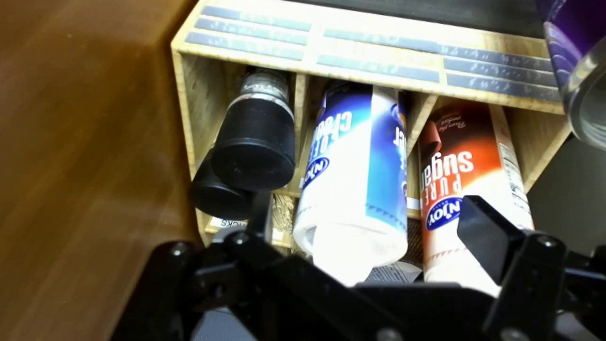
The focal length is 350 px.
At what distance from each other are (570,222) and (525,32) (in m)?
0.170

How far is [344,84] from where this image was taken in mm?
289

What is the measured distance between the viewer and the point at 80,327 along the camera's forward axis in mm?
220

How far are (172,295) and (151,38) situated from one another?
0.709 feet

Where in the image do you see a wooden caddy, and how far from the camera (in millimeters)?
(186, 86), 290 millimeters

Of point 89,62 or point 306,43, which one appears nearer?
point 89,62

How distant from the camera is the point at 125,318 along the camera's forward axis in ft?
0.265

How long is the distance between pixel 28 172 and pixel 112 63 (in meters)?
0.081

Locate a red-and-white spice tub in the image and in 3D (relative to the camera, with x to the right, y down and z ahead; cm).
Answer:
(465, 180), at (12.1, 0.8, 25.9)

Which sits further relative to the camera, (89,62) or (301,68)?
(301,68)

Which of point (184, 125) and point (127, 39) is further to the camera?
point (184, 125)

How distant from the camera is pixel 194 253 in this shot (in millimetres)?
107

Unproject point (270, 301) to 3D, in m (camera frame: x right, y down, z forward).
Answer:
(-0.009, 0.035, 0.094)

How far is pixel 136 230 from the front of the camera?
27.3 centimetres

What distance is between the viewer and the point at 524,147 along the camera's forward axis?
0.290m

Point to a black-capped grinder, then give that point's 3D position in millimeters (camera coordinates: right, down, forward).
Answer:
(247,148), at (-36, -14, 227)

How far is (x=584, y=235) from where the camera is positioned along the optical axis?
29.0cm

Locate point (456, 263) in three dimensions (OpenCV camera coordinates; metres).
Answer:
(0.104, 0.063, 0.236)

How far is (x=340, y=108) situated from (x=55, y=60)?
7.10 inches

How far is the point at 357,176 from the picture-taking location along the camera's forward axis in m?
0.229
